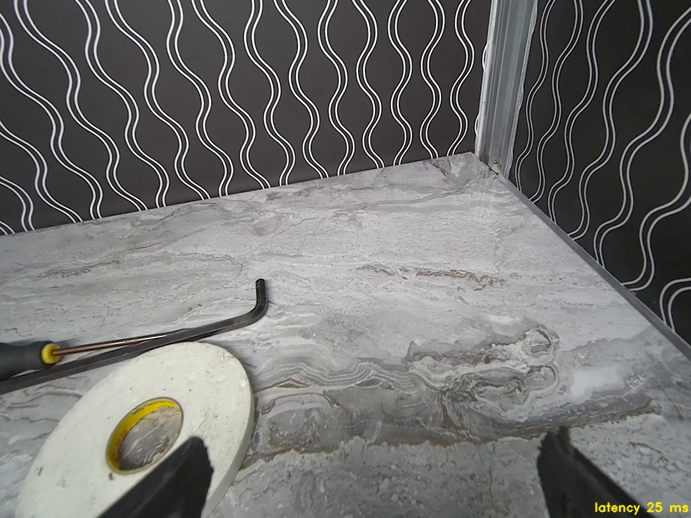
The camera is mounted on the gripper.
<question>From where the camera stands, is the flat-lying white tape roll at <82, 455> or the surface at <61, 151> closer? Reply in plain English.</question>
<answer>That's the flat-lying white tape roll at <82, 455>.</answer>
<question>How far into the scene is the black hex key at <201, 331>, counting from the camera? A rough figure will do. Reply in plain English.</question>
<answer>Around 264 millimeters.</answer>
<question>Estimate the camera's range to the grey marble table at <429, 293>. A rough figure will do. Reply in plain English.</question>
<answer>Close to 267 millimeters.</answer>
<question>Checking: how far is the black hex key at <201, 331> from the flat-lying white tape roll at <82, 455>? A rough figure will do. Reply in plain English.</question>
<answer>Estimated: 91 millimeters.</answer>
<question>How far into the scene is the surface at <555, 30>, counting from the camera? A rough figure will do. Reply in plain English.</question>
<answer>Roughly 336 millimeters.</answer>
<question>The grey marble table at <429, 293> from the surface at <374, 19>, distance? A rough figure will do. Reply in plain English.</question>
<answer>About 312 millimeters apart.</answer>
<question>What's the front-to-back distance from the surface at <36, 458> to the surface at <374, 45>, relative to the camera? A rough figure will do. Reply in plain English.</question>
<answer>I'd say 198 millimeters.</answer>
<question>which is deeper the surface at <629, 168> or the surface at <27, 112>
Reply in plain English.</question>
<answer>My answer is the surface at <27, 112>.</answer>
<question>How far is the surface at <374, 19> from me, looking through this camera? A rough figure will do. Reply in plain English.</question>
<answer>Looks like 388 millimeters.</answer>
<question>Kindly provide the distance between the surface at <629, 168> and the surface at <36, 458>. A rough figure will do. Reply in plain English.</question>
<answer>Best guess: 463 millimeters.</answer>
